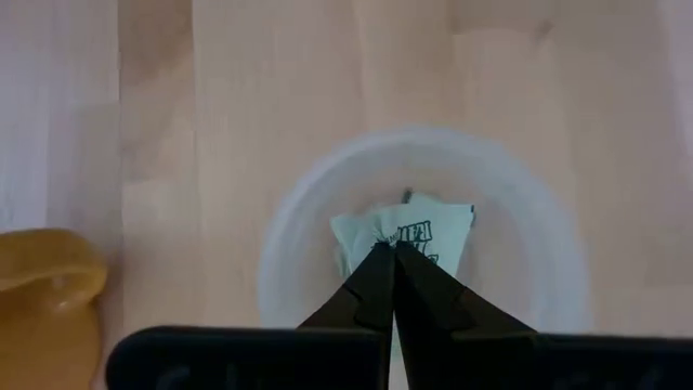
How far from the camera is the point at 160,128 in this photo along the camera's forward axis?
192 mm

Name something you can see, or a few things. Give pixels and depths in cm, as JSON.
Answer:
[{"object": "green-and-white Stevia sachet", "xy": [423, 230], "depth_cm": 15.6}]

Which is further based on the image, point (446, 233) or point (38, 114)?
point (38, 114)

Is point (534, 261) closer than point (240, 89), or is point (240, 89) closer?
point (534, 261)

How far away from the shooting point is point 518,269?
0.161 m

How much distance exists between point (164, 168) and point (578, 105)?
0.698 ft

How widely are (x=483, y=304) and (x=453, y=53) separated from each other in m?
0.145

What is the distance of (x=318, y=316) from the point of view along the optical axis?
6.2 cm

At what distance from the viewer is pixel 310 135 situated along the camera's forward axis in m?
0.180

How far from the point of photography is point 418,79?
0.575 ft

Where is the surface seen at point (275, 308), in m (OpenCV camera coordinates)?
(-0.037, 0.054, 0.174)

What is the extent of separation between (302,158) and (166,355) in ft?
0.487

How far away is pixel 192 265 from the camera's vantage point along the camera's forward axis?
0.183 metres

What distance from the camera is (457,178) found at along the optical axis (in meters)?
0.168

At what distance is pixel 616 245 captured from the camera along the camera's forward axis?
0.157 metres

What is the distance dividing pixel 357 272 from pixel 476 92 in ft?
0.419

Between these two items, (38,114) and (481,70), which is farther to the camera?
(38,114)

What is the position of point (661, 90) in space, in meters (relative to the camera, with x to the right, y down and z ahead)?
(0.144, -0.050, 0.160)
